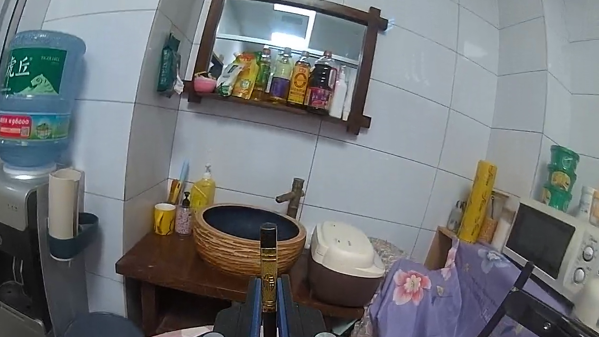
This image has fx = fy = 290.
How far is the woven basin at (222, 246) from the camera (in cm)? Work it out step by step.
Physical size ≈ 34.6 cm
Edges: (193, 234), (303, 246)
Size in the image = √((303 − 193)² + (246 − 234)²) = 111 px
Distance = focal length × physical size ÷ size in the image = 290 × 34.6 ÷ 111 = 90.4 cm
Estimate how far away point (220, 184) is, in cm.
120.4
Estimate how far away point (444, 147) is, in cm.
114.9
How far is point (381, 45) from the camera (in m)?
1.032
